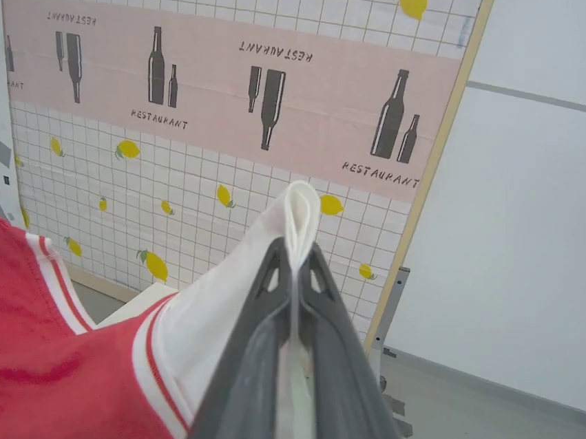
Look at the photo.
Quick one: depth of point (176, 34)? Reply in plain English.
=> Point (176, 34) lies at roughly 787 mm from the camera.
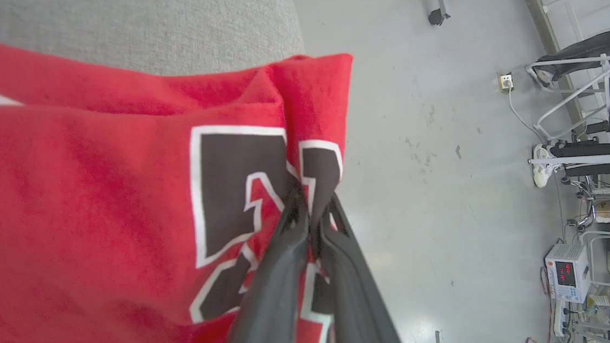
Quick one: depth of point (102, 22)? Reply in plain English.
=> Point (102, 22) lies at roughly 139 mm from the camera.
